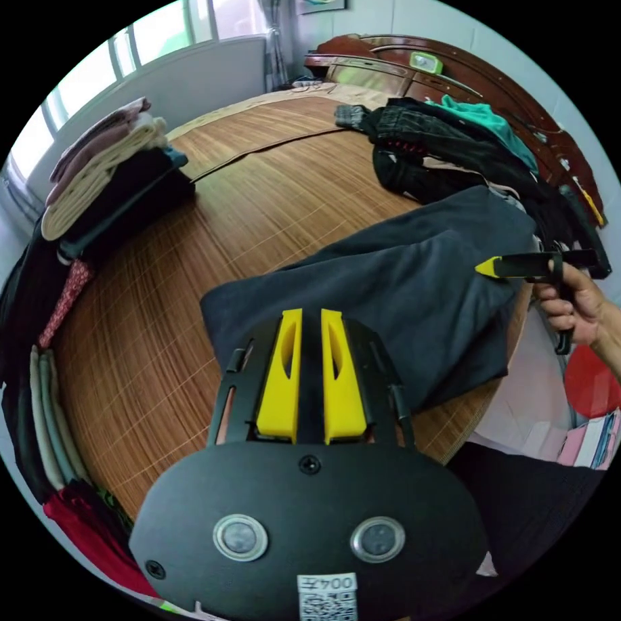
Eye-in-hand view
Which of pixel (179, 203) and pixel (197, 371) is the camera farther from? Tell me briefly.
Pixel (179, 203).
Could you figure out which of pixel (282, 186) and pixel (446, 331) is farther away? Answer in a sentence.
Pixel (282, 186), it's more distant.
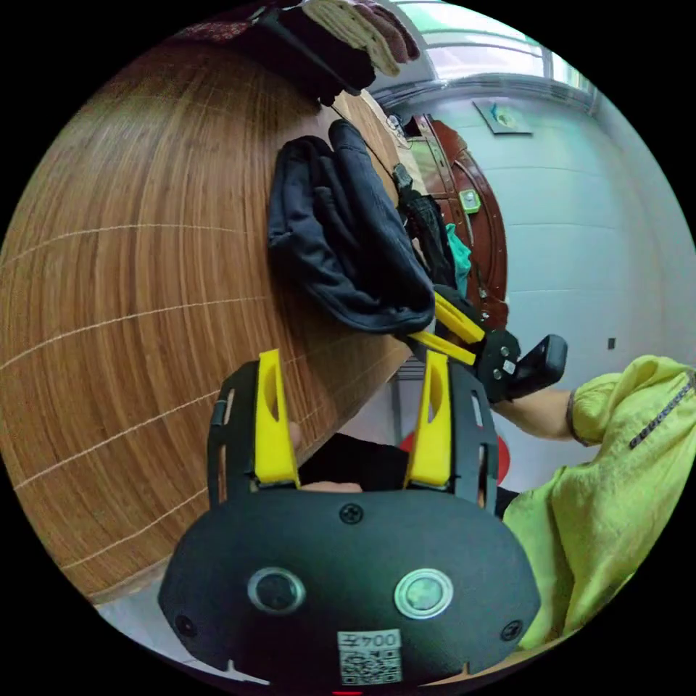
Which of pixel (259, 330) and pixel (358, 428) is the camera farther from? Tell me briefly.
Pixel (358, 428).
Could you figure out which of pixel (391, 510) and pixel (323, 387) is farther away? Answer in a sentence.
Pixel (323, 387), it's more distant.
